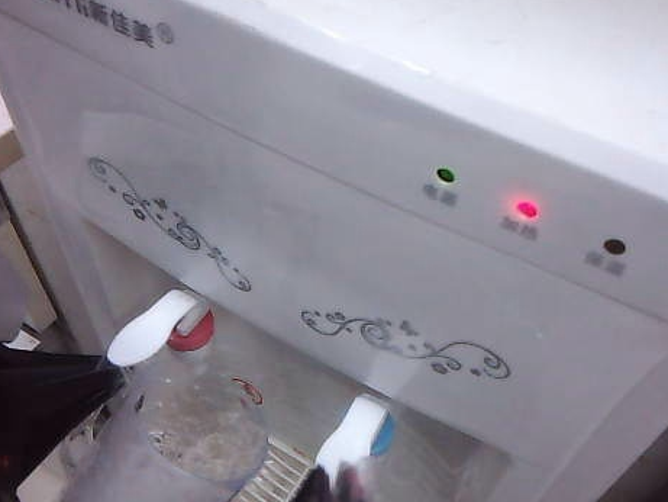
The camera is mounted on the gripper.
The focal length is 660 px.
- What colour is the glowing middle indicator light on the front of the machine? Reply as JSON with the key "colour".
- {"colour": "red"}
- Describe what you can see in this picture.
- A white water dispenser with two taps, swirling decorations and a row of indicator lights is seen from above at an angle, with a clear container by one of its taps.
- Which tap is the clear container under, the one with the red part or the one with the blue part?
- The clear container is under the tap with the red part.
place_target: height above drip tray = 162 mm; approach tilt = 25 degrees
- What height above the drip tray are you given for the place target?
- The given height above the drip tray is 162 mm.
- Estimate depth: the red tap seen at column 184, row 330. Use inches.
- The distance between the lens and the red tap seen at column 184, row 330 is 12.6 inches.
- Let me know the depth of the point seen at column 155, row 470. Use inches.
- In this image, the depth of the point seen at column 155, row 470 is roughly 11.6 inches.
